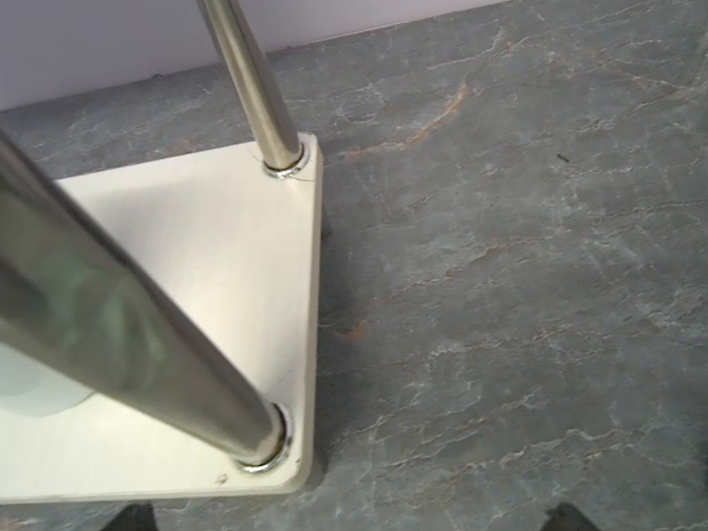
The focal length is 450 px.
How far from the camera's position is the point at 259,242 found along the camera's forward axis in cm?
25.4

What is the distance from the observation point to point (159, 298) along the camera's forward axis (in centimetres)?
12.2

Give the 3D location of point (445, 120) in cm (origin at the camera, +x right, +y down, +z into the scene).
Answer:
(7.3, -10.8, 36.8)

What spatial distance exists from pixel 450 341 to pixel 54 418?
0.715 feet

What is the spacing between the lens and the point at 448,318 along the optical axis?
0.917 ft

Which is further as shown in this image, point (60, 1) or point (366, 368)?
point (60, 1)

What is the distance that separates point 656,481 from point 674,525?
17 mm

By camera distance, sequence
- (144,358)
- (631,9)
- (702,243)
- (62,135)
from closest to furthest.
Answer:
1. (144,358)
2. (702,243)
3. (631,9)
4. (62,135)

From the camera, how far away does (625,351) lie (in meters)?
0.249

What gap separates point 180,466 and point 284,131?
17.2cm

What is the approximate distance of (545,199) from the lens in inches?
12.19

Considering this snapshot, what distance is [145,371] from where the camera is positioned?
122 millimetres

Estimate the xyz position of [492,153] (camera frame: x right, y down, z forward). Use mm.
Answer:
(103, -77, 340)

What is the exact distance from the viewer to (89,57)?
1.584ft

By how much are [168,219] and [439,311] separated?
178 mm

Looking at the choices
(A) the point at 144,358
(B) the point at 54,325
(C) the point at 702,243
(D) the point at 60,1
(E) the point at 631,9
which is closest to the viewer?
(B) the point at 54,325

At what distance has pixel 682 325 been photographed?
249 mm

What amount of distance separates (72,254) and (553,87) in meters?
0.365

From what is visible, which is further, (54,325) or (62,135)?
(62,135)

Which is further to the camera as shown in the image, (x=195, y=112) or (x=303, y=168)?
(x=195, y=112)

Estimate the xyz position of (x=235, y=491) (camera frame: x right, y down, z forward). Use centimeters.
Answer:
(-5.1, 9.0, 19.0)

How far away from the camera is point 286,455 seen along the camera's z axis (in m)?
0.190

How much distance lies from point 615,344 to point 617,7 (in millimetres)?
292
